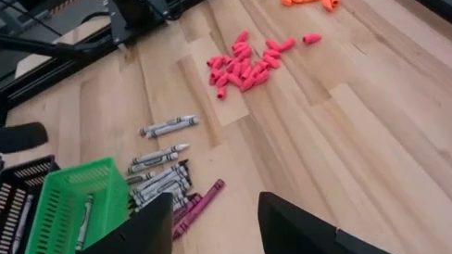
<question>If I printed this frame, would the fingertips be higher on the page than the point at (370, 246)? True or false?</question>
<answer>True.</answer>
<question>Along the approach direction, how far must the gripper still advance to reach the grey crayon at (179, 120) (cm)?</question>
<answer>32.8cm.</answer>
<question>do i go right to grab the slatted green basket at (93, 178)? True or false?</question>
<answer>False.</answer>
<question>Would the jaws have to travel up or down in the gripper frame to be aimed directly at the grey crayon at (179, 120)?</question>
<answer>Down.</answer>
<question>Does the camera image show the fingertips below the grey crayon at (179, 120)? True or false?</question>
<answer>True.</answer>
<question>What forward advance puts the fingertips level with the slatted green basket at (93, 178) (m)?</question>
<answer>0.273m.</answer>
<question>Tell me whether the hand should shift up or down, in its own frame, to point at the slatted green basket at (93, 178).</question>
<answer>Down.</answer>
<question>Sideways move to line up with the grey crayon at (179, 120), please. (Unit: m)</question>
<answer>Left 0.027m.</answer>
